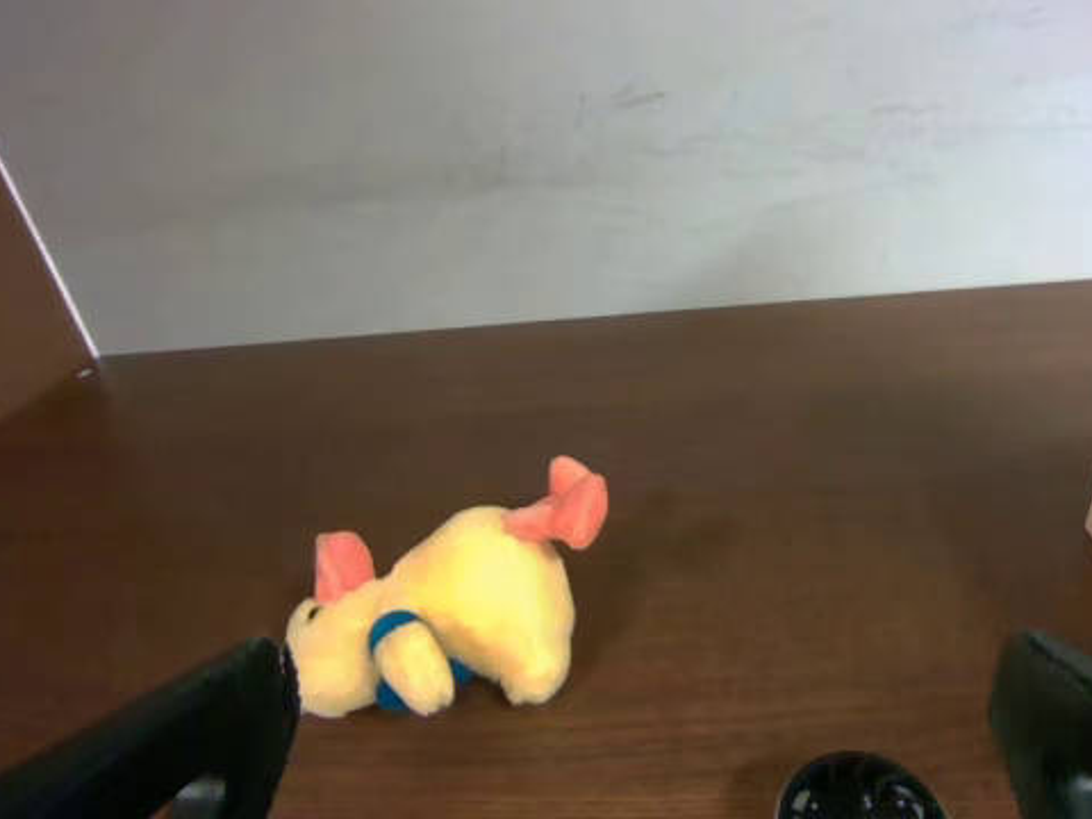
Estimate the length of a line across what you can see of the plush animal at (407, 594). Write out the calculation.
Real size ~ 11.6 cm
Edge pixels: (300, 605), (564, 578)
Size in pixels = sqrt((564 - 300)**2 + (605 - 578)**2) = 265 px
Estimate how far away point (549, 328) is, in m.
0.622
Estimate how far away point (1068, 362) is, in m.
0.485
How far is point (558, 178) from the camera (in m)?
0.575
